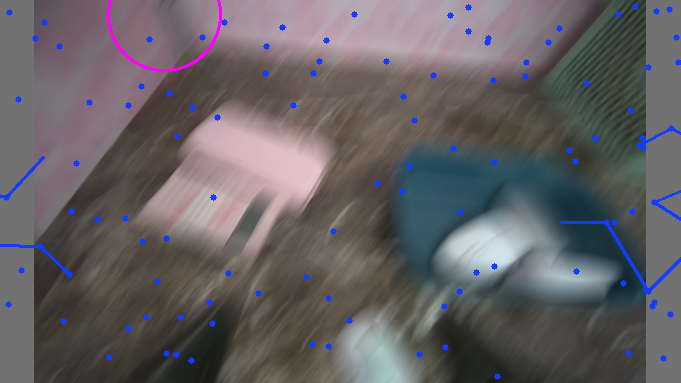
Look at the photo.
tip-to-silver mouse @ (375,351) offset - right by 4.0 centimeters / down by 12.7 centimeters / forward by 5.3 centimeters
